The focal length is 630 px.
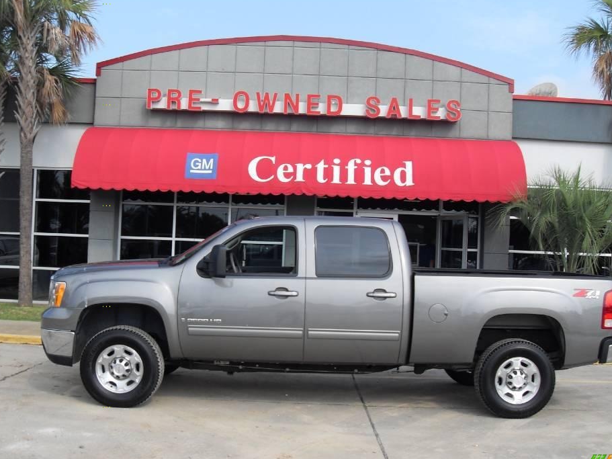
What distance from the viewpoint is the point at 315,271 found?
6.39 meters

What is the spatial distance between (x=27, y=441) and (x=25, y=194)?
9159 millimetres

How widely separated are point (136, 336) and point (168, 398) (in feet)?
3.06

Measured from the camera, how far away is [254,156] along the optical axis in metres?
13.3

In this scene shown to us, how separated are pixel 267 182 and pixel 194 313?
702cm

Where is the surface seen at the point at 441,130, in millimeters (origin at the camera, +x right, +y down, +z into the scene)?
(3140, -2301, 14455)

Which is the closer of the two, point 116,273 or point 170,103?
point 116,273

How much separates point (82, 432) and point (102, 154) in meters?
8.90

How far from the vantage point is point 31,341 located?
10168 millimetres

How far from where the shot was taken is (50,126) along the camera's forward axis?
575 inches

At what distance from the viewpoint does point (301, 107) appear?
1423 centimetres

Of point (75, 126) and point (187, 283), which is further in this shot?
point (75, 126)

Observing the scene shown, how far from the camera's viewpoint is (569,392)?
7.82 metres

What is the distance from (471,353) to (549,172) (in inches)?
368

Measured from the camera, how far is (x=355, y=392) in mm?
7469

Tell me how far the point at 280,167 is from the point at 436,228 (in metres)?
4.30

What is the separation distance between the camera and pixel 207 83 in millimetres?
14390

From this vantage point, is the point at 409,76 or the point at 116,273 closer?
the point at 116,273

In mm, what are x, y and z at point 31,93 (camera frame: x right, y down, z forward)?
(-5770, -2858, 13239)

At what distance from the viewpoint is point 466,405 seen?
6.99 metres

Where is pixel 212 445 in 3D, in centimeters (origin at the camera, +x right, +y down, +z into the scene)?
(-80, 185, 538)
